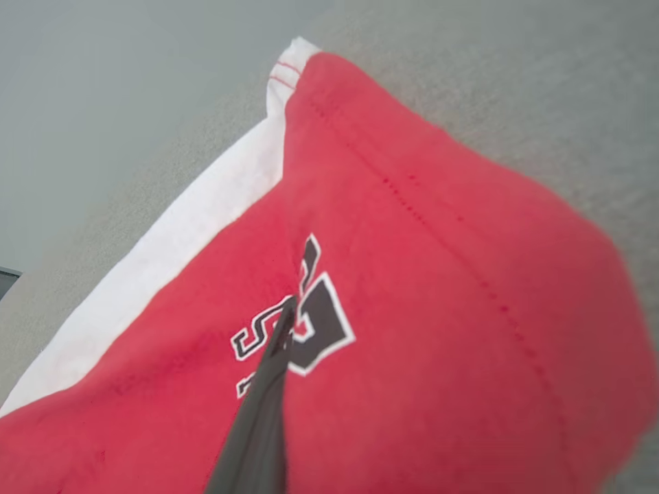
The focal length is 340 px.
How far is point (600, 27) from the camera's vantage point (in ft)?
0.273

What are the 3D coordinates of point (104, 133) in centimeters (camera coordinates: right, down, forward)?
(-34.5, -17.5, 50.6)

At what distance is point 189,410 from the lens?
0.102 metres

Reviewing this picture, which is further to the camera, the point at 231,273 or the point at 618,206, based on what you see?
the point at 231,273

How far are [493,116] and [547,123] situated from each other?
13 mm

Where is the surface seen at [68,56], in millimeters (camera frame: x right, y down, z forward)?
(-323, -237, 406)

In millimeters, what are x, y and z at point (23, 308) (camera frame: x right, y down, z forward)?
(-281, 55, 283)

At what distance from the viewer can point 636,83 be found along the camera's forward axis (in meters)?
0.074

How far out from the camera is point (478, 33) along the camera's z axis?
0.103 metres

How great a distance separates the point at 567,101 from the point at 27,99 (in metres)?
0.610

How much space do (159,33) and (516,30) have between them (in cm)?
45.2

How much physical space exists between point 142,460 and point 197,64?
0.483 m

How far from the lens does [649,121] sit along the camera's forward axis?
0.070m

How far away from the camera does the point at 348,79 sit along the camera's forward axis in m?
0.122

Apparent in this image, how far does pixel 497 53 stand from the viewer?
0.316 feet

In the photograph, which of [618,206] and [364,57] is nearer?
[618,206]

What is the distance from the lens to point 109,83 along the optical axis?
44.5 centimetres

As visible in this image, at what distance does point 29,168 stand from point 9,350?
0.408m

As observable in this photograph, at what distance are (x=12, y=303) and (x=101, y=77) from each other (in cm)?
30.8

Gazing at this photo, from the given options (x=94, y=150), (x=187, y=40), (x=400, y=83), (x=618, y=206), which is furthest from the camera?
(x=94, y=150)

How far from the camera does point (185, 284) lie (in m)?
0.132

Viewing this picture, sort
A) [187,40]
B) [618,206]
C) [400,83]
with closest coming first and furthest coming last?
[618,206] → [400,83] → [187,40]

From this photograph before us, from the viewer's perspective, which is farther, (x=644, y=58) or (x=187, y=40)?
(x=187, y=40)
